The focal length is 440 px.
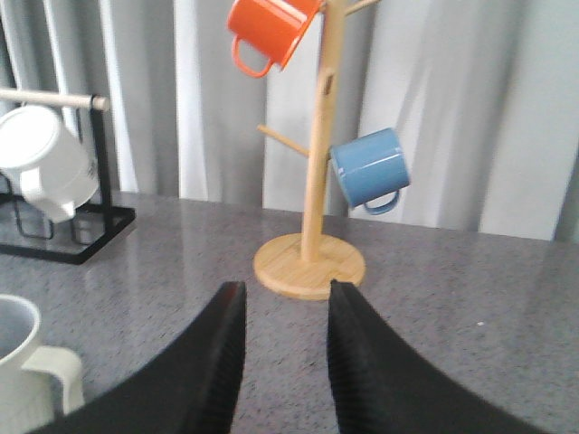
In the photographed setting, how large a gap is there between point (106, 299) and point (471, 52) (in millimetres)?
498

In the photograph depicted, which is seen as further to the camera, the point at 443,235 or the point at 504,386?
the point at 443,235

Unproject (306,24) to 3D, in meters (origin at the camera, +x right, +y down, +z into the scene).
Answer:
(0.012, -0.163, 0.398)

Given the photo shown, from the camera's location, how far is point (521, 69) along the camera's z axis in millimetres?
528

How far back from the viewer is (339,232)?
0.603 metres

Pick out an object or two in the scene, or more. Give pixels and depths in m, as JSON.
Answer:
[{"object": "cup", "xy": [23, 361], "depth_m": 0.259}]

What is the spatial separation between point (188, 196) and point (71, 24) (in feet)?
0.975

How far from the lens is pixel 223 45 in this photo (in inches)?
24.89

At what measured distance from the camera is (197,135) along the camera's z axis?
2.147 feet

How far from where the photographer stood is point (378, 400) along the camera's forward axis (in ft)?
0.221

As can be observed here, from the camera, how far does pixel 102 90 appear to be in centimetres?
68.5

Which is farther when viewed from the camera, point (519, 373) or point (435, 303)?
point (435, 303)

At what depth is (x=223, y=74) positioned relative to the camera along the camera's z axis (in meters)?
0.642

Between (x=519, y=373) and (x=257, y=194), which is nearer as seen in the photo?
(x=519, y=373)

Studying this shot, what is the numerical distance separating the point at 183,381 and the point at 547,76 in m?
0.577

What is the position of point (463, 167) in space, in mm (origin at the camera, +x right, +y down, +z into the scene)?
(229, -54, 598)

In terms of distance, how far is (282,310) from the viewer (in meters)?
0.448

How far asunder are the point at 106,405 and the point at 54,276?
491 millimetres
